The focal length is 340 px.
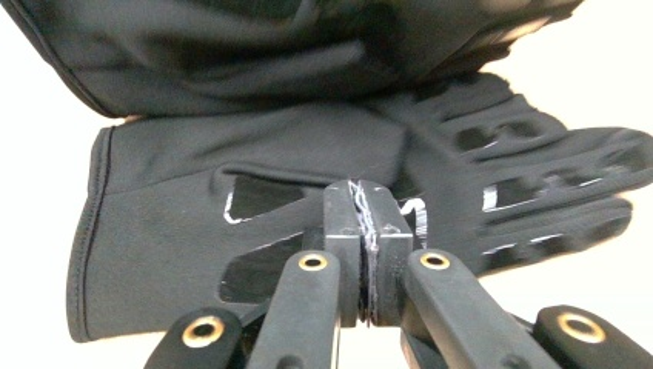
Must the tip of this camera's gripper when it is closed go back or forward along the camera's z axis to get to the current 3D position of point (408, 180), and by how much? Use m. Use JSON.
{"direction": "forward", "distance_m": 0.028}

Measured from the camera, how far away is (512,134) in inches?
5.88

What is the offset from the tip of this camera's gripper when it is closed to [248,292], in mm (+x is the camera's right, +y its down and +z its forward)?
(-35, 30, 1)

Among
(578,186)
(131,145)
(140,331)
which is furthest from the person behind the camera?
(131,145)

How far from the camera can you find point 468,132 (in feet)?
0.49

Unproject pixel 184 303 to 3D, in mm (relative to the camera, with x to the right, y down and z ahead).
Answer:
(-48, 41, 114)

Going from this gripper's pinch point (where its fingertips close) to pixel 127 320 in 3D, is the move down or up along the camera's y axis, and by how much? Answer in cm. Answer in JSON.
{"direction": "down", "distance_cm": 4.0}

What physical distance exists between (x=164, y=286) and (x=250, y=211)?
0.129ft

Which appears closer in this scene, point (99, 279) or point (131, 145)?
point (99, 279)

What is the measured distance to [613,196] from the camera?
5.32 inches

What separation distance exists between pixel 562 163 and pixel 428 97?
0.07 m

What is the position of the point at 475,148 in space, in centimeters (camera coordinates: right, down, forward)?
(6.5, -1.6, 14.5)

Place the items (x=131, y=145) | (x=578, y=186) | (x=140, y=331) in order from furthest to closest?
(x=131, y=145)
(x=578, y=186)
(x=140, y=331)

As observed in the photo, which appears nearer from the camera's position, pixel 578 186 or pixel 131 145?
pixel 578 186

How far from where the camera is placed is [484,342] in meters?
0.05

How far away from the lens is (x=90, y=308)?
11.3 centimetres

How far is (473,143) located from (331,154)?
6.3 cm

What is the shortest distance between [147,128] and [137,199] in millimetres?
41

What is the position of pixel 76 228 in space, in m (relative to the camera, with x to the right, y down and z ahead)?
(-0.096, 0.017, 0.128)

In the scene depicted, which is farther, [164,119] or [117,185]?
[164,119]

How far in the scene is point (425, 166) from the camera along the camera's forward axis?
0.463ft

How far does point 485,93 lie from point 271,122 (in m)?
0.11

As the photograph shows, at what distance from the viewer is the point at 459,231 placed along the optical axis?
12.6cm

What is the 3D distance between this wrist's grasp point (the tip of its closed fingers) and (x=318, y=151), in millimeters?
37

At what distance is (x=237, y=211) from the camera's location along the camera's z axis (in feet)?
0.42

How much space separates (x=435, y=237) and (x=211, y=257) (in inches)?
3.28

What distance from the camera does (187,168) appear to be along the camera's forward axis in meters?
0.14
